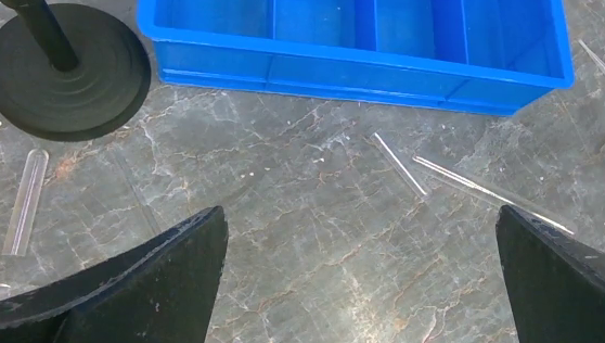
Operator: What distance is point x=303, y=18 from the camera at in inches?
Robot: 17.1
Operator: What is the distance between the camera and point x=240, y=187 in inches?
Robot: 15.3
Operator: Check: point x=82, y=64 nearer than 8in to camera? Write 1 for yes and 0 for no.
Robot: 0
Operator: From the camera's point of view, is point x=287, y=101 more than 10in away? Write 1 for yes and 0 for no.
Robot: 1
